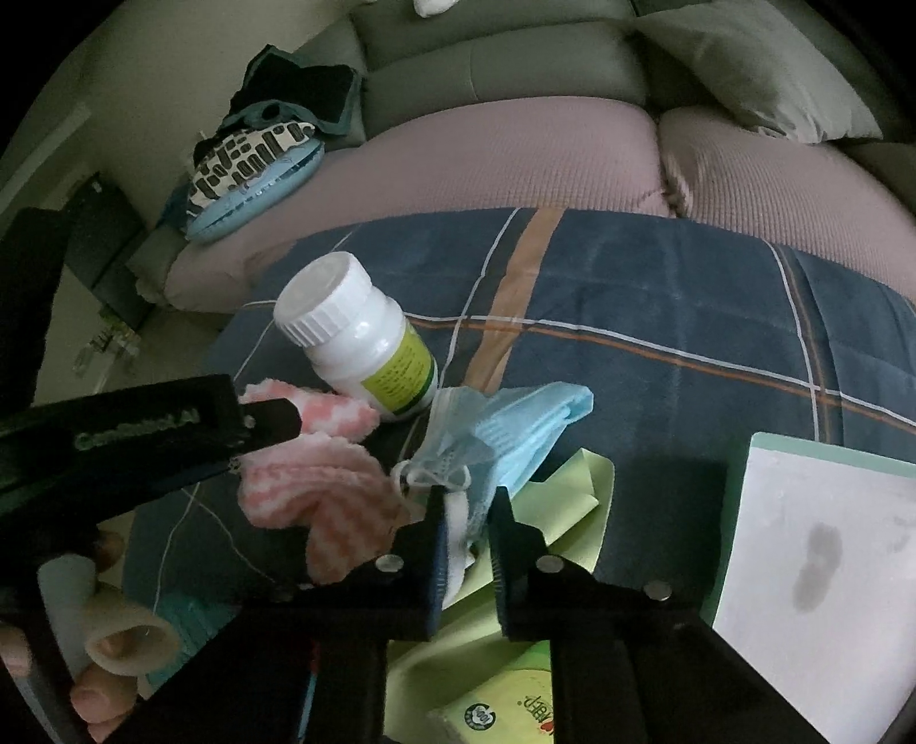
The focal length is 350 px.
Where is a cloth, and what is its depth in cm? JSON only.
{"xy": [319, 481], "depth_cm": 16.3}
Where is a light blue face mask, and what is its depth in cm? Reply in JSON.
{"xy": [481, 443], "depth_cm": 13.1}
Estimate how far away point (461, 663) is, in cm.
10.9
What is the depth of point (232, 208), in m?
0.608
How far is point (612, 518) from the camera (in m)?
0.147
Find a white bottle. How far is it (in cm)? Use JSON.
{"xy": [358, 339], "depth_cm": 15.9}
